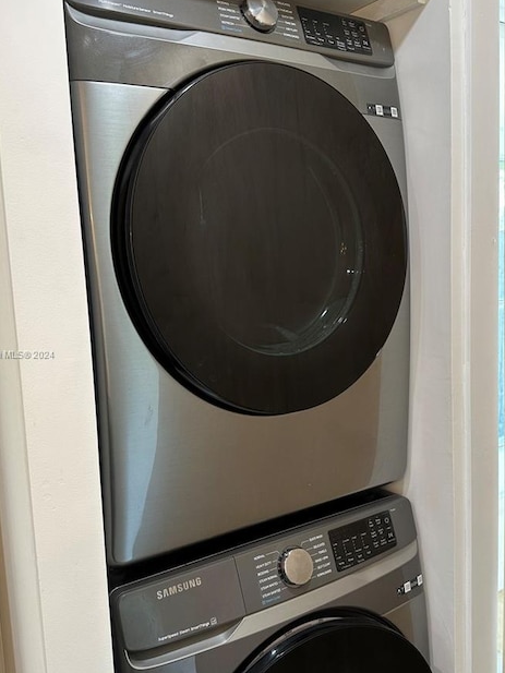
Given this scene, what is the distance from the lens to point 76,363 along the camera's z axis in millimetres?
821

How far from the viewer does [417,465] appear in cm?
130

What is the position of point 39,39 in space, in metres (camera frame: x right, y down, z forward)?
(-0.24, -0.34, 0.78)

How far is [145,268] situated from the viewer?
910 mm

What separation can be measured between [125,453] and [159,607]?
234 millimetres

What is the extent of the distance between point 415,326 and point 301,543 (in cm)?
47

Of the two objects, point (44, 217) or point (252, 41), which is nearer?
point (44, 217)

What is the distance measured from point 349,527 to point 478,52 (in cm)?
87

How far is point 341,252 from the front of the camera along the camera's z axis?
3.68 ft

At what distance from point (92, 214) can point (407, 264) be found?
2.07ft

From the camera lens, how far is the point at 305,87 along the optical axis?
3.49ft

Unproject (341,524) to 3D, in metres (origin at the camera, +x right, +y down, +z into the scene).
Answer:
(0.16, 0.34, 1.18)

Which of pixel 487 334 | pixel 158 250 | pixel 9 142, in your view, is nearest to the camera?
pixel 9 142

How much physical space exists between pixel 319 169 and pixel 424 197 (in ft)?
0.89

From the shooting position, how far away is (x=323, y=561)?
3.71 ft

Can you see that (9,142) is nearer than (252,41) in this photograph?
Yes

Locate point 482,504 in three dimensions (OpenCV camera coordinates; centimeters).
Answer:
(43, 32, 124)

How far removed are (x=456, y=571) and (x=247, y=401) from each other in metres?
0.56

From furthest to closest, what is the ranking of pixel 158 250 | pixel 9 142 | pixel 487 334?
1. pixel 487 334
2. pixel 158 250
3. pixel 9 142

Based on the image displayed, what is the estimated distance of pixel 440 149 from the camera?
1.20 m

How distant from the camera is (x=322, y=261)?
1.10 meters

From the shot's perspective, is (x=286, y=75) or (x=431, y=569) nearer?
(x=286, y=75)

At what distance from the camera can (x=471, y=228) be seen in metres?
1.19
